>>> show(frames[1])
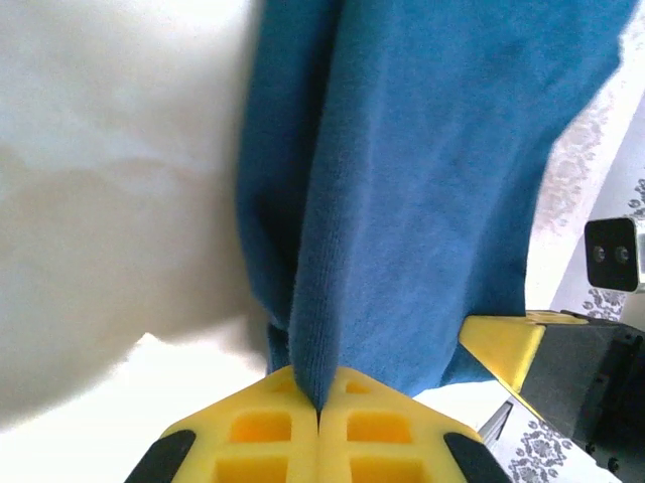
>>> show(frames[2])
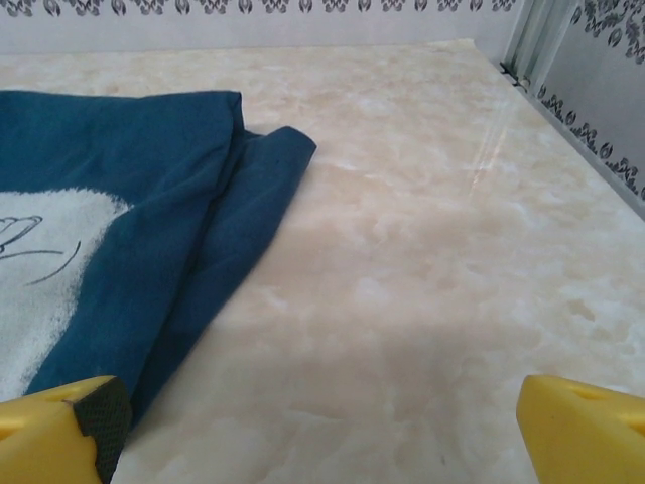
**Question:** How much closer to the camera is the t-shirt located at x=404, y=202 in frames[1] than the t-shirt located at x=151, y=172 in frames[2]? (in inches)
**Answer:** 3.0

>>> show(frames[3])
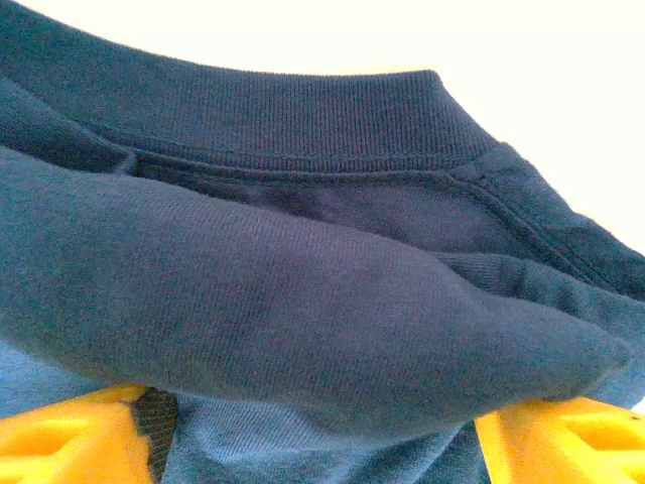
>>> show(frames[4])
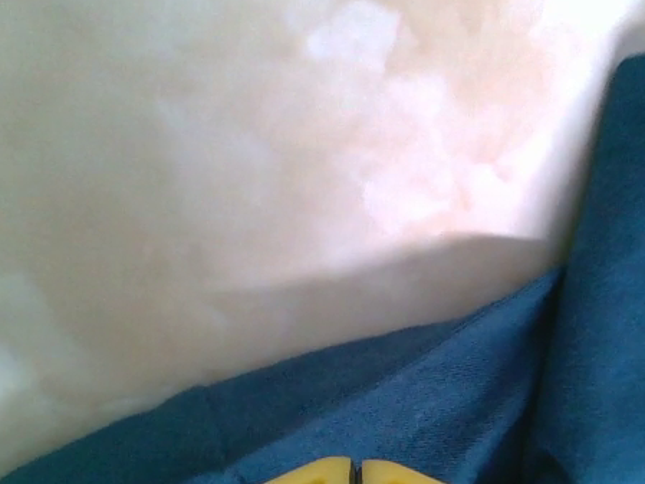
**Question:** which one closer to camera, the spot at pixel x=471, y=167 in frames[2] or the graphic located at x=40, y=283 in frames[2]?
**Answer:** graphic located at x=40, y=283 in frames[2]

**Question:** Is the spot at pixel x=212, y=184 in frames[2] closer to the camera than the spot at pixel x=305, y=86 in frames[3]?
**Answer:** No

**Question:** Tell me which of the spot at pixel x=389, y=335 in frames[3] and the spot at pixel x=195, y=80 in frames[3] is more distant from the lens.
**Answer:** spot at pixel x=195, y=80 in frames[3]

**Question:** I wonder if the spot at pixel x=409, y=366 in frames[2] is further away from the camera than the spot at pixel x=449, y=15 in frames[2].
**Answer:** No

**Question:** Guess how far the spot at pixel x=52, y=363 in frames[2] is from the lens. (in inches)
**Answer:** 5.6

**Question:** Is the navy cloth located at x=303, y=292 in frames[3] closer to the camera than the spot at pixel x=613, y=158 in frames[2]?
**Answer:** Yes

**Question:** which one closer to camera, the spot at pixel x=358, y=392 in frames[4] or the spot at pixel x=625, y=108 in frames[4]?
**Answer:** spot at pixel x=358, y=392 in frames[4]

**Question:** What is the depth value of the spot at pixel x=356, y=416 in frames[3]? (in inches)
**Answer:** 2.7

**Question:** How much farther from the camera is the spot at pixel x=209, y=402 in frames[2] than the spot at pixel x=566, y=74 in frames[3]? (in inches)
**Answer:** 2.5

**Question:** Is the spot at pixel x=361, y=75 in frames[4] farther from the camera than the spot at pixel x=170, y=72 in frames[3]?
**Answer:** Yes

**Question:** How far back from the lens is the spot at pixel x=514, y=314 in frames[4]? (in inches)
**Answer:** 5.2

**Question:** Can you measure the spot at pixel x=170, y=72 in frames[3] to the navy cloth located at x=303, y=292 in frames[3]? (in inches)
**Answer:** 2.6

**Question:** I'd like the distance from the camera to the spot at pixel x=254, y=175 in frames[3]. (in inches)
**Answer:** 3.9

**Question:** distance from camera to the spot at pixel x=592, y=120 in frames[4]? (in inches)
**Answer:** 5.7

